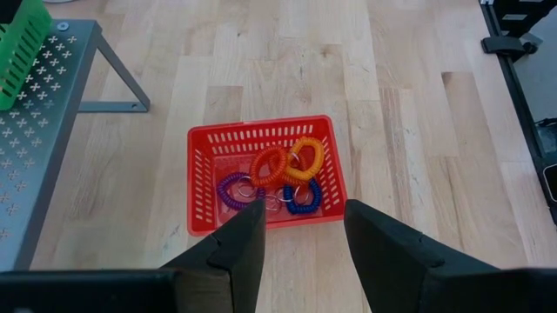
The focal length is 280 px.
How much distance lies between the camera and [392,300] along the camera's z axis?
7.2cm

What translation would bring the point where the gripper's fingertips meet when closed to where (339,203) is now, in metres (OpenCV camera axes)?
(0.048, 0.025, 0.169)

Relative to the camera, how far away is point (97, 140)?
35.1cm

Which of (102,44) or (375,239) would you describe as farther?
(102,44)

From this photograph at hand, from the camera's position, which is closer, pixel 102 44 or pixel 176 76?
pixel 102 44

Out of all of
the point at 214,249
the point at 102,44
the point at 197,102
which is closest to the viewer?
the point at 214,249

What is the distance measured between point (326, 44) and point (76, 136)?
14.27 inches

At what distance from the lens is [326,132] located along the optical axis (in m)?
0.306

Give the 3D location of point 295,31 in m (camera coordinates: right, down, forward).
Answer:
(0.022, -0.194, 0.426)

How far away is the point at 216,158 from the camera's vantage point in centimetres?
34.2

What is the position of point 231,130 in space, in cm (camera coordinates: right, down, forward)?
(-5.2, -3.1, 30.3)

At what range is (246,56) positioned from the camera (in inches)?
16.02

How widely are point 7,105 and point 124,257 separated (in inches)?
6.99

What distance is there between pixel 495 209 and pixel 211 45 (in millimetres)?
430

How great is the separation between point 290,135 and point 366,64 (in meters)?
0.178

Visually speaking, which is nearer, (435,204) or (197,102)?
(435,204)

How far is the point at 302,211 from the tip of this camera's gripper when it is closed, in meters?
0.207

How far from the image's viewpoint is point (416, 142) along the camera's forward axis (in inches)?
14.21

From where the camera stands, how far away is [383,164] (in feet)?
1.141

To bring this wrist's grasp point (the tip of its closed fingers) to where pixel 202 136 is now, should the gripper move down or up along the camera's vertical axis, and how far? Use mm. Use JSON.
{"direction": "up", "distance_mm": 43}

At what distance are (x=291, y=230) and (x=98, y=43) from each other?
265mm

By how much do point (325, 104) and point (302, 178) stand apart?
125 mm

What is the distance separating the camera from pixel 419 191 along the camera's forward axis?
0.336 m

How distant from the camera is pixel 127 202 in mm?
323

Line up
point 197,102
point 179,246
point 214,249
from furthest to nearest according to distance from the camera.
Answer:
point 197,102 > point 179,246 > point 214,249

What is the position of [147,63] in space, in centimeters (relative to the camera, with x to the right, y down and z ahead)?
(-18.9, -13.6, 39.8)

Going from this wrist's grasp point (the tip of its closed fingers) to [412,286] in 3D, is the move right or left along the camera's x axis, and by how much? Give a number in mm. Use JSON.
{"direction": "right", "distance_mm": 19}
